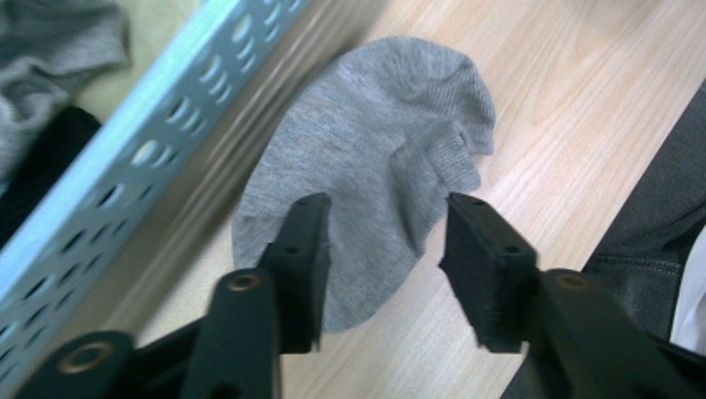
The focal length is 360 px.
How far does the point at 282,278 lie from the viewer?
73 mm

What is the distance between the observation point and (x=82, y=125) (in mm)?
128

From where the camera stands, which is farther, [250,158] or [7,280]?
[250,158]

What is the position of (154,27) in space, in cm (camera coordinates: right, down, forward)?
(-7.3, -6.3, 13.1)

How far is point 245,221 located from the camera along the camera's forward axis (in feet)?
0.411

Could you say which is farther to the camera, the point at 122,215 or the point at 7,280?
the point at 122,215

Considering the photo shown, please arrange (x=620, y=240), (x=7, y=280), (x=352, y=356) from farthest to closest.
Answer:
1. (x=620, y=240)
2. (x=352, y=356)
3. (x=7, y=280)

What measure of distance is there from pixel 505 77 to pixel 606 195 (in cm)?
8.6

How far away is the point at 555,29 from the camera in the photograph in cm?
18.6

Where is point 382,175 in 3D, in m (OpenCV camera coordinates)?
(0.012, -0.010, 0.147)

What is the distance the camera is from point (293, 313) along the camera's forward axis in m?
0.075

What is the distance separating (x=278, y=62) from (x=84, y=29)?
6.9 centimetres

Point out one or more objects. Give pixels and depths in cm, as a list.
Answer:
- sock [375, 142]: 14.7 cm

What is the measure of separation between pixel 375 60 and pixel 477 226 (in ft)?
0.311

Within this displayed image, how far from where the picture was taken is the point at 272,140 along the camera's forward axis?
0.137m

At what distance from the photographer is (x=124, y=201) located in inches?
4.35

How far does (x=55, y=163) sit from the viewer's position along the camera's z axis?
0.126m
